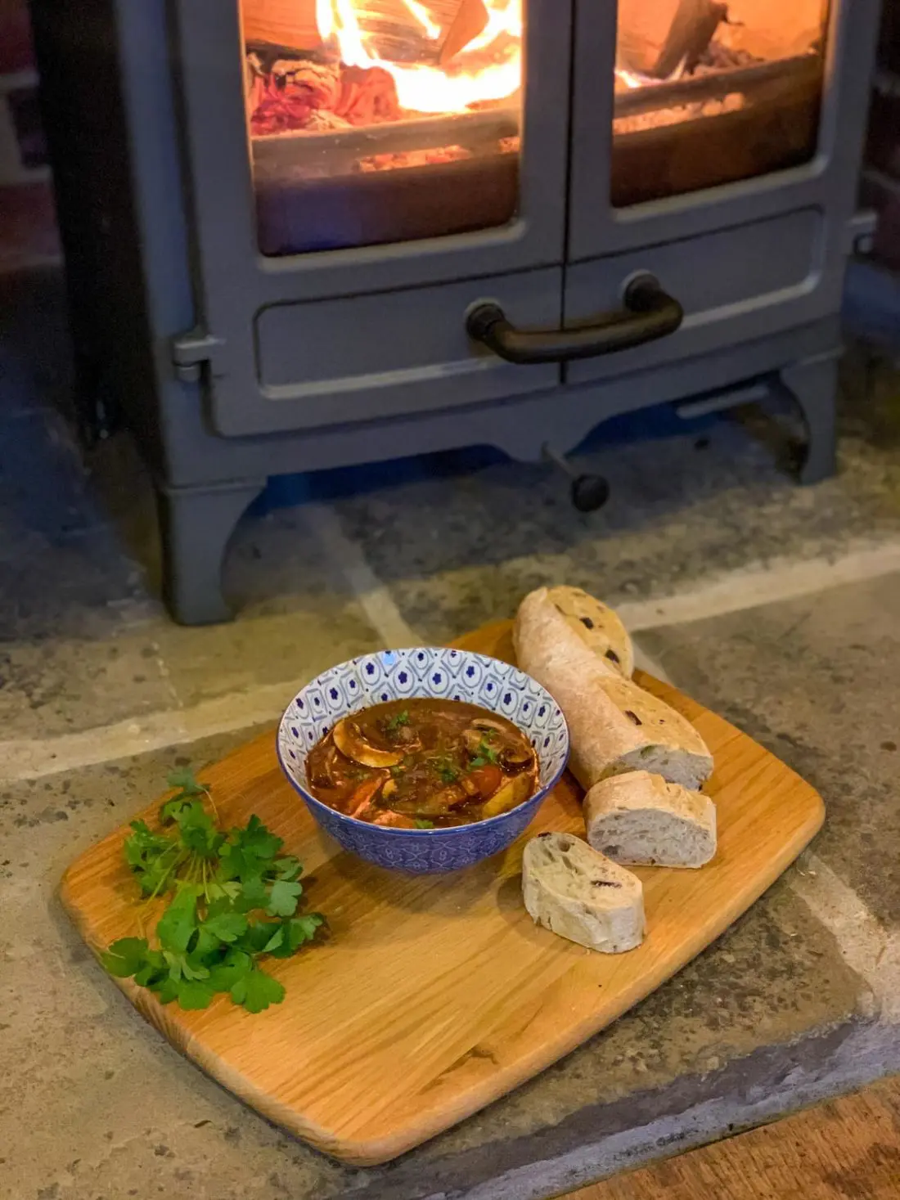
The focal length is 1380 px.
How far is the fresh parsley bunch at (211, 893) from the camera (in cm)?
91.2
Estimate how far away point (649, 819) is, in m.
0.972
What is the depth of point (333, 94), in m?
1.160
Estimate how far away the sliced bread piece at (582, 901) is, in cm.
91.8
